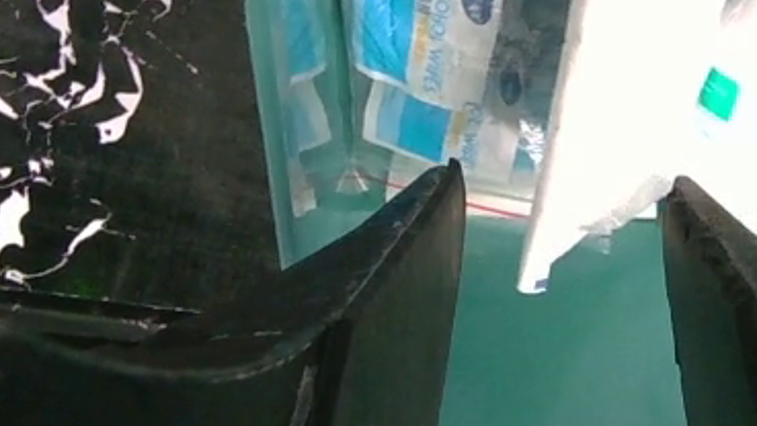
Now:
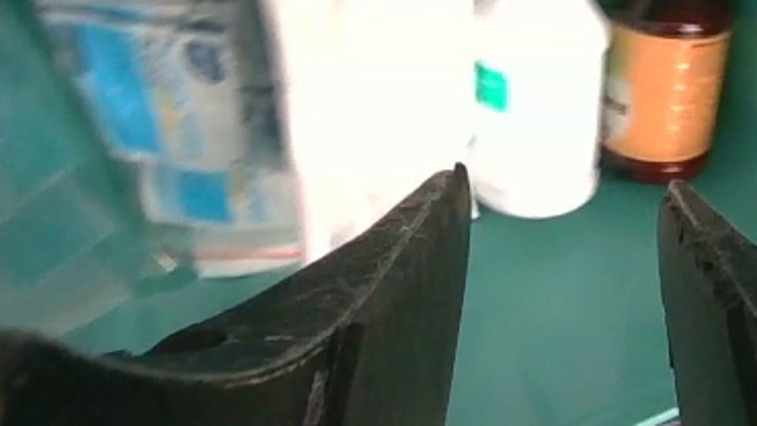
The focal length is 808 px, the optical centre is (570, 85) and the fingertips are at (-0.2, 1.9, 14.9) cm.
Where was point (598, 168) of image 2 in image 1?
out of view
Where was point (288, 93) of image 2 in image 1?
[575, 47]
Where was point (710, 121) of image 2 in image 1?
out of view
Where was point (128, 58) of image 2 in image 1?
out of view
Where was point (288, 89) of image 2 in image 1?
[576, 43]
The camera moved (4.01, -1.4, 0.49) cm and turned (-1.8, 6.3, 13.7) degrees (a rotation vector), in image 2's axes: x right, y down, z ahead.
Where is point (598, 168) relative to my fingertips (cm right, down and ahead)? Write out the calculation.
Same point in image 1: out of view, so can't triangulate
Depth ≈ 29.9 cm
Right of the camera = (x - centre x) · depth / focal length = (598 - 570) · 29.9 / 808 = 1.0 cm
Down from the camera = (y - centre y) · depth / focal length = (168 - 85) · 29.9 / 808 = 3.1 cm
Offset = (right, down, depth) - fingertips = (1.0, 3.1, 29.9) - (-0.2, 1.9, 14.9) = (1.2, 1.2, 15.0) cm
Between the fingers? no
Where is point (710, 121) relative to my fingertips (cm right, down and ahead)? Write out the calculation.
Same point in image 1: out of view, so can't triangulate
Depth ≈ 28.8 cm
Right of the camera = (x - centre x) · depth / focal length = (710 - 570) · 28.8 / 808 = 5.0 cm
Down from the camera = (y - centre y) · depth / focal length = (121 - 85) · 28.8 / 808 = 1.3 cm
Offset = (right, down, depth) - fingertips = (5.0, 1.3, 28.8) - (-0.2, 1.9, 14.9) = (5.2, -0.6, 13.9) cm
Between the fingers? no
